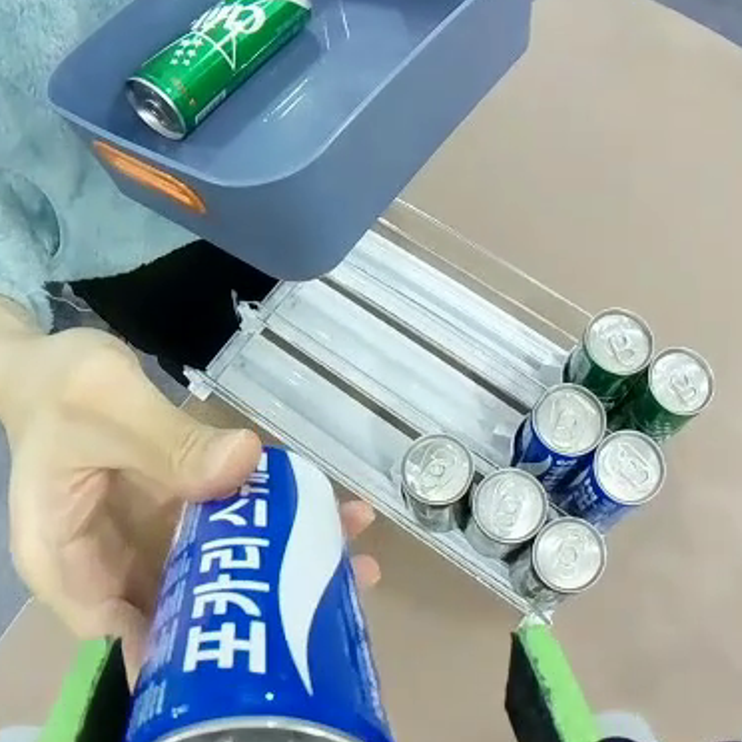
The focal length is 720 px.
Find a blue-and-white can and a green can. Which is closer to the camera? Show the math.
Blue-and-white can: at (563, 427), depth ≈ 47.0 cm
Green can: at (200, 68), depth ≈ 39.3 cm
Compare the depths: 39.3 < 47.0
Closer to the camera: green can
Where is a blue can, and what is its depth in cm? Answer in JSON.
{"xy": [621, 481], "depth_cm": 45.4}
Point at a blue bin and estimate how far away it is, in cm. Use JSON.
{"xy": [411, 88], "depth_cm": 33.1}
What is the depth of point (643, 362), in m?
0.478
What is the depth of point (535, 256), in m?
0.662
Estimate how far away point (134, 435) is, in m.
0.209
